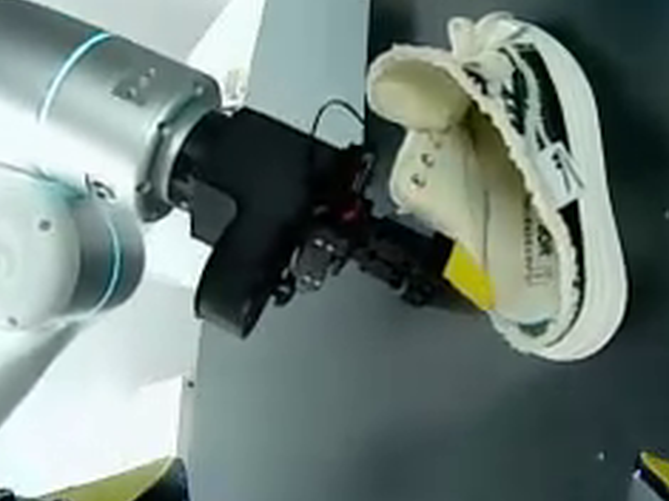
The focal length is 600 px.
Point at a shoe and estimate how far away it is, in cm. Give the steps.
Position in the image: (508, 214)
Endpoints: (411, 215), (605, 168)
Size in pixels = √((605 − 411)² + (215 − 168)²) = 200 px
Actual size ≈ 12.3 cm
Depth = focal length × actual size ÷ size in pixels = 600 × 12.3 ÷ 200 = 36.9 cm
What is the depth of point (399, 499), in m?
0.432
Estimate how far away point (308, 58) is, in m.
0.597
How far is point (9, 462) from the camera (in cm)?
124.3
